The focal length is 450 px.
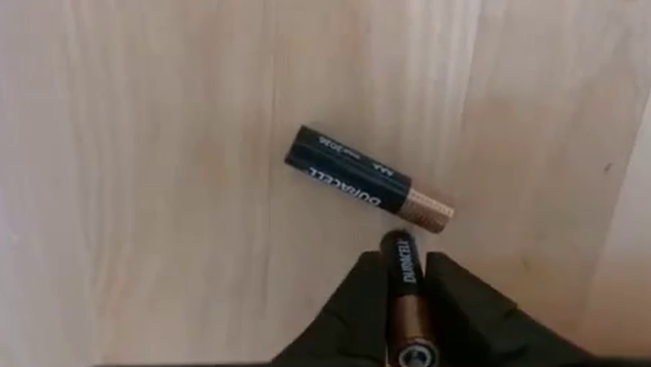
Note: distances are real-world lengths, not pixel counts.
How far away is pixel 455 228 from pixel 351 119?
0.125 ft

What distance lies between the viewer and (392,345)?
0.076m

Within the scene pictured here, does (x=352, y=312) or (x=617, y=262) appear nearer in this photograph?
(x=352, y=312)

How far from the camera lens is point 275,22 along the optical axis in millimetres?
96

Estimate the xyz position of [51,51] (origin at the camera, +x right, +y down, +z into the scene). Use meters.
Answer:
(-0.057, -0.028, 0.099)

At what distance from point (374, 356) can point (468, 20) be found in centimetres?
7.2

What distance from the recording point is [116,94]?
101 mm

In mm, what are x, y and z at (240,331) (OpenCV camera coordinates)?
(-22, 39, 119)

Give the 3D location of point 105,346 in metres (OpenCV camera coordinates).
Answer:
(-0.058, 0.043, 0.121)

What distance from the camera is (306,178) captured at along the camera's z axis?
10.6cm

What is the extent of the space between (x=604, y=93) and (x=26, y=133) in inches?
5.18

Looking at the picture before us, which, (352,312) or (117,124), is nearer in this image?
(352,312)

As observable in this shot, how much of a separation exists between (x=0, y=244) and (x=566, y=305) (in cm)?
14.5

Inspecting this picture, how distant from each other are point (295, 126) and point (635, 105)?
8.0 centimetres

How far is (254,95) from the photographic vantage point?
101mm

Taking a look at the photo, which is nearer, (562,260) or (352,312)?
(352,312)

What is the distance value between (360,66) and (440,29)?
1.9 centimetres

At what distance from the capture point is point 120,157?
10.6 centimetres

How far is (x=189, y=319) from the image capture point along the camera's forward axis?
4.66 inches

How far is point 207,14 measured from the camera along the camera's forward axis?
0.315 ft

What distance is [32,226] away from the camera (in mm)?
111
